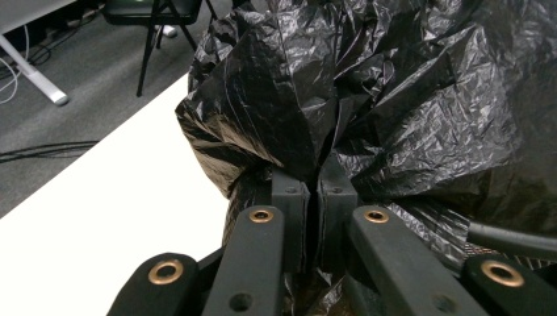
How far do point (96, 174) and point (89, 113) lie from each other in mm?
1229

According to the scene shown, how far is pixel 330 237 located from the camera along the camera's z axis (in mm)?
86

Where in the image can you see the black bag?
[368, 99]

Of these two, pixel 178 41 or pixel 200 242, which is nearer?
pixel 200 242

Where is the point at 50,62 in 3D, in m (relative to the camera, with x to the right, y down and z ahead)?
(-1.398, -0.585, 1.742)

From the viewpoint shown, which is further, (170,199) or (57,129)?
(57,129)

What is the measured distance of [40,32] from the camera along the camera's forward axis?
1.817 m

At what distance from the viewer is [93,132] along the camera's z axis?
1380 mm

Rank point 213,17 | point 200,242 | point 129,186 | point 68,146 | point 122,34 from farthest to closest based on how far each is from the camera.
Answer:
point 122,34, point 213,17, point 68,146, point 129,186, point 200,242

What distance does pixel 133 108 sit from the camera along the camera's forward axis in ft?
4.778

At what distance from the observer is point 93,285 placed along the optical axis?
35.6 cm

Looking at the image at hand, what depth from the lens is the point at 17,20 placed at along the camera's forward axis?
1.642 metres

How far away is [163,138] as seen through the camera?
0.490 m

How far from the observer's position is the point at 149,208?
0.413 m

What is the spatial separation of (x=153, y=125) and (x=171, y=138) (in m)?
0.052

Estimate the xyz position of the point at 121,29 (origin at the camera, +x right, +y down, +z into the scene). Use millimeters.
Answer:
(-1052, -863, 1911)

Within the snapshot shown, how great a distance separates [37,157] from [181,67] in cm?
82.8

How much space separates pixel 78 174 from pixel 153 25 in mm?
956
